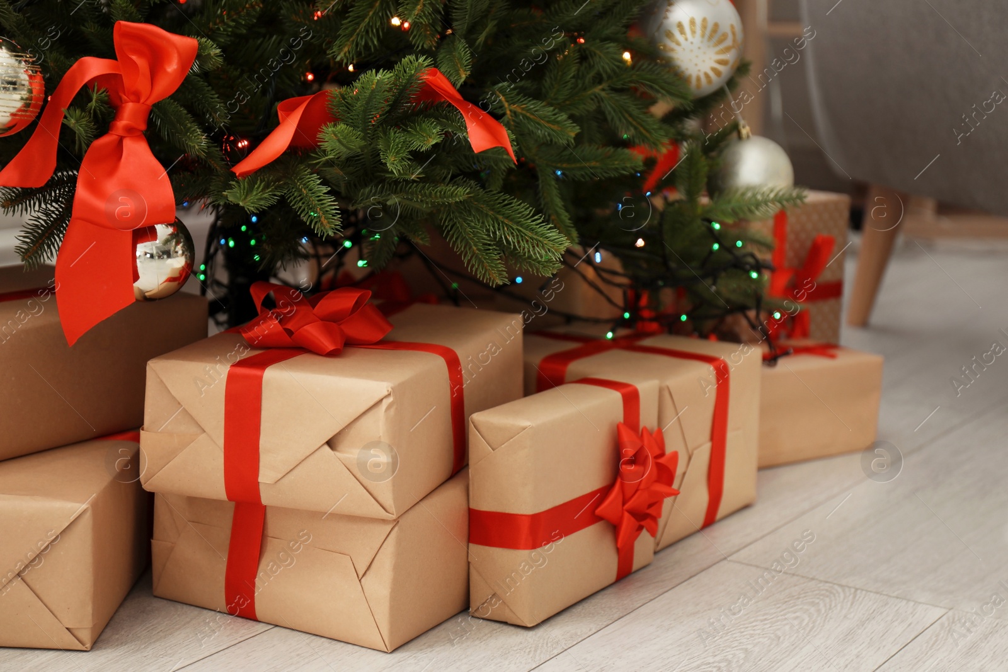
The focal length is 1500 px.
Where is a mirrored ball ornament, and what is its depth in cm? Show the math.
Position in the image: (162, 260)
Opposite edges: (150, 300), (176, 218)
Size in pixels = √((176 − 150)² + (300 − 218)²) = 86 px
True size ≈ 6.0 cm
Distance from the camera = focal length × true size / size in pixels = 1500 × 6.0 / 86 = 104.7 cm
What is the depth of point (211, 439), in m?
1.008
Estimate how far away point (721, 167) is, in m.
1.295
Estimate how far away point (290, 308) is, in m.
1.064
